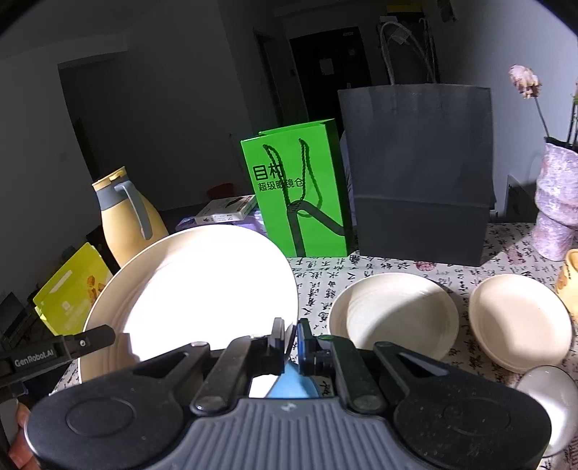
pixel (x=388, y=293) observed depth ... 446mm
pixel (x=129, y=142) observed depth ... 2793mm
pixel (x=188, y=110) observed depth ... 2482mm
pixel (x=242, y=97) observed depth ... 2336mm
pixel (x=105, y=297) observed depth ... 197mm
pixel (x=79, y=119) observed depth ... 2526mm
